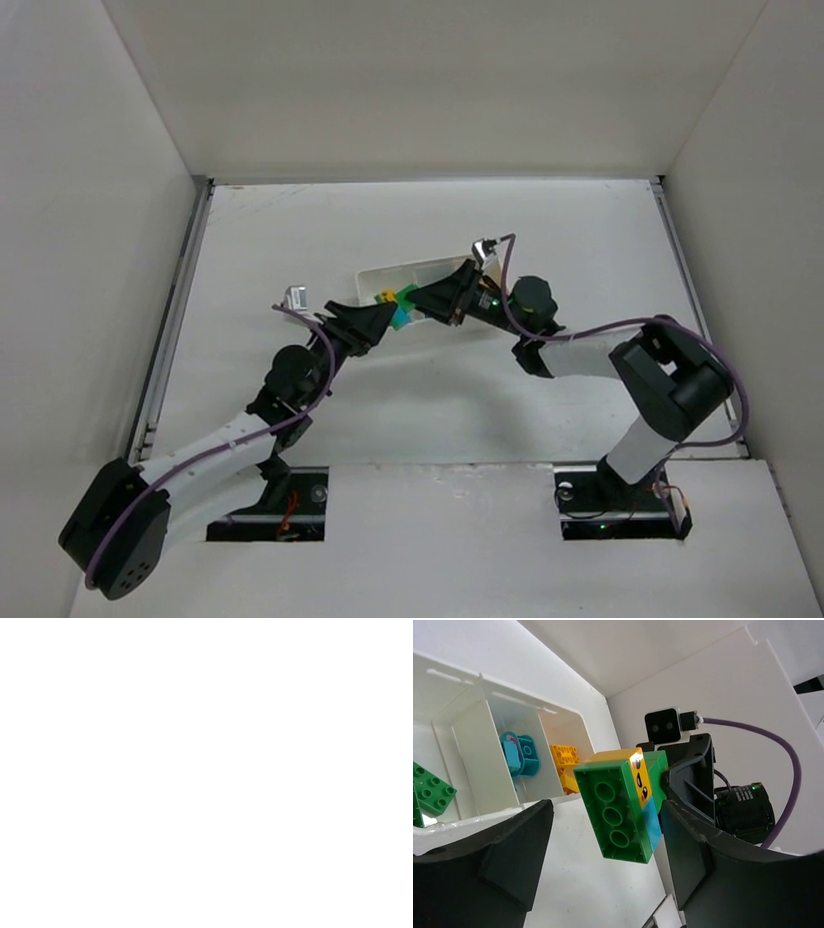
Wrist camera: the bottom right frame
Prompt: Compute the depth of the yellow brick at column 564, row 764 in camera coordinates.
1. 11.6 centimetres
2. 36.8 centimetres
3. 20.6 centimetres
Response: 2. 36.8 centimetres

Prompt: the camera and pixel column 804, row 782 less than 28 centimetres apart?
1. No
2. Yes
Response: 1. No

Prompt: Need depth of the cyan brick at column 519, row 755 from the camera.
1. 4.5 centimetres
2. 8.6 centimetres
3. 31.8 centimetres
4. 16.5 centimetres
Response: 3. 31.8 centimetres

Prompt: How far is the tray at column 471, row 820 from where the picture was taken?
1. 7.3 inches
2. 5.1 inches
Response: 1. 7.3 inches

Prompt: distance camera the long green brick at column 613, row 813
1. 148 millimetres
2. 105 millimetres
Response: 1. 148 millimetres

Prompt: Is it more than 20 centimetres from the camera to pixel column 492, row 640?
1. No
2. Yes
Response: 2. Yes

